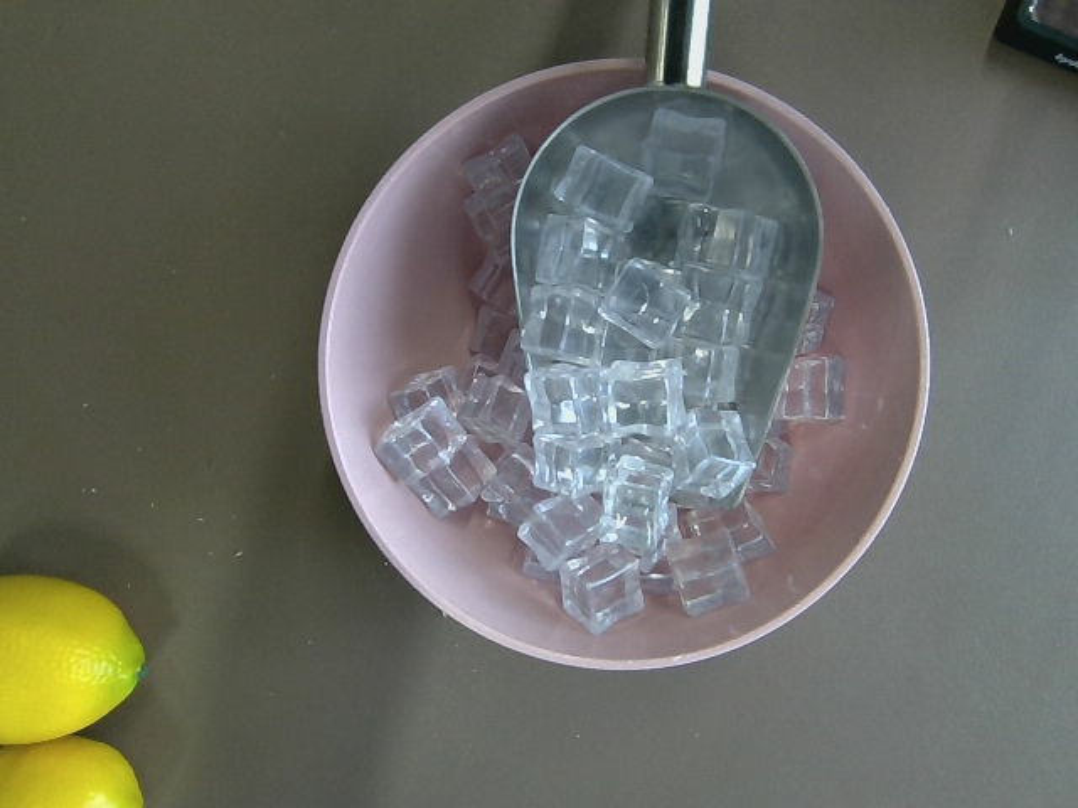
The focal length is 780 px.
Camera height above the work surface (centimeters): 35.4
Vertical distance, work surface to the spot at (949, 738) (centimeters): 0.0
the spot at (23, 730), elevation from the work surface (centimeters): 5.1
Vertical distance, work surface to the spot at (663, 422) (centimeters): 9.3
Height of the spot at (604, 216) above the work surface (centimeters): 8.6
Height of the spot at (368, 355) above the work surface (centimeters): 6.9
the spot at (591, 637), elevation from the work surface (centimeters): 8.2
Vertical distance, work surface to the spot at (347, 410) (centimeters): 8.5
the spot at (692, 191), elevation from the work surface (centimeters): 8.7
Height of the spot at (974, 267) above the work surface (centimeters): 0.0
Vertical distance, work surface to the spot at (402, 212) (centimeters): 8.1
